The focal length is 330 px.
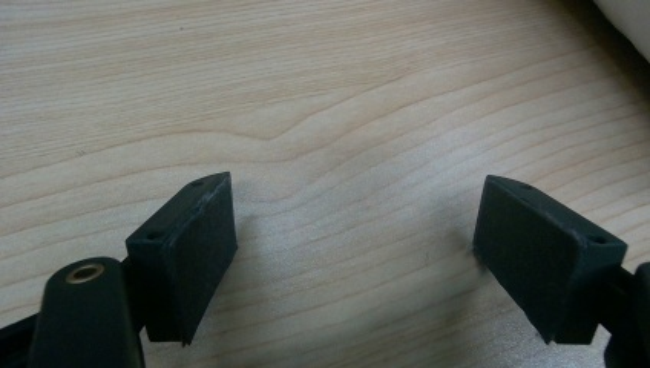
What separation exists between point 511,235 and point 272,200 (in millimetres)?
71

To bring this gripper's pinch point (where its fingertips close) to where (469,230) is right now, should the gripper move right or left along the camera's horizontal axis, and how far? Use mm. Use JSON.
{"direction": "right", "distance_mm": 37}

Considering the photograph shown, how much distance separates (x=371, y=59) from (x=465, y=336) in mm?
110

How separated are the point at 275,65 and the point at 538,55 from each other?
114 millimetres

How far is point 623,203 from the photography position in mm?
112

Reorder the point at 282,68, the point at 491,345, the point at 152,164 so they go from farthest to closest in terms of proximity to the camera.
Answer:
the point at 282,68, the point at 152,164, the point at 491,345

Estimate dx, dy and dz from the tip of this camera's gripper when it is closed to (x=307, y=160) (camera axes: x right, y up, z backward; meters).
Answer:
(-0.016, 0.016, -0.006)

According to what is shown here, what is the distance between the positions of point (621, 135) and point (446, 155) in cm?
6.8

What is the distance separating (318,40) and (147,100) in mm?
75

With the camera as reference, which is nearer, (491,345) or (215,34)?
(491,345)

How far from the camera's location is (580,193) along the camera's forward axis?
0.373ft

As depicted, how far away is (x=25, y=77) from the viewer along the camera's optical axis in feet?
0.448

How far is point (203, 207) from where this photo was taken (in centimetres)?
7.4

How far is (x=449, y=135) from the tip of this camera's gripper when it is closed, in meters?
0.046

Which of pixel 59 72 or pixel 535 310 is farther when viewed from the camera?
pixel 59 72

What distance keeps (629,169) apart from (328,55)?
4.74 inches

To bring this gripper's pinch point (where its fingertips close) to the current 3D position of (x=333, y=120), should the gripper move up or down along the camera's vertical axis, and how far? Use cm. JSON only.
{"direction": "up", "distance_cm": 3.2}

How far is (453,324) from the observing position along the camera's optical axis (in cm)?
9.5

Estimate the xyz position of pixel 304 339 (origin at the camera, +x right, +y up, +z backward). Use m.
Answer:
(-0.006, -0.043, -0.093)

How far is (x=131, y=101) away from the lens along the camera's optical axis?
0.430 ft

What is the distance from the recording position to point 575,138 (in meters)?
0.124

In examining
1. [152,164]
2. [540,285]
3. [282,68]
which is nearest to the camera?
[540,285]

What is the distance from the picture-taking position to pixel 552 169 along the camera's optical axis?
4.64 inches

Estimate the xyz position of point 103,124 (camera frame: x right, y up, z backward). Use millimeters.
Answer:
(-85, 23, -126)

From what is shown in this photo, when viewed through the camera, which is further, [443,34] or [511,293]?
[443,34]

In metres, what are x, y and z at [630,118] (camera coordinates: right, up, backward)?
(0.118, 0.025, -0.128)

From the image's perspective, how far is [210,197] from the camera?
0.078 meters
